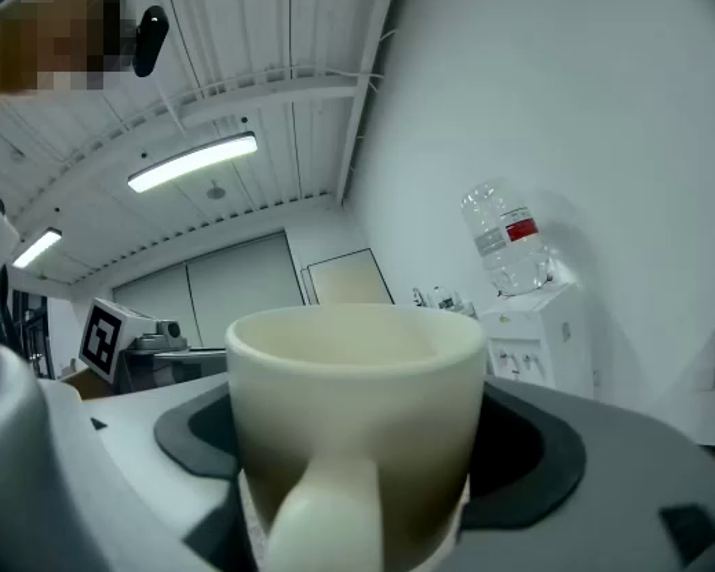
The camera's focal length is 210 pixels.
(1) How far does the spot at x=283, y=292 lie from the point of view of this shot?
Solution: 3.13m
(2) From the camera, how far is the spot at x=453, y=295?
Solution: 1.44m
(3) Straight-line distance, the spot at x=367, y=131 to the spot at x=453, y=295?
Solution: 1.93m
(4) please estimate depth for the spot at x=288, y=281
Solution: 3.16m
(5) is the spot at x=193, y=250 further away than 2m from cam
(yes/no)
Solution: yes
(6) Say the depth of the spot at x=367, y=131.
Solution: 1.93m
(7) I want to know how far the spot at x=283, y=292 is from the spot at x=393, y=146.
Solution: 2.51m
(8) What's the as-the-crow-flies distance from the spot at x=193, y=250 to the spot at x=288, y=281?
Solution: 1.71m
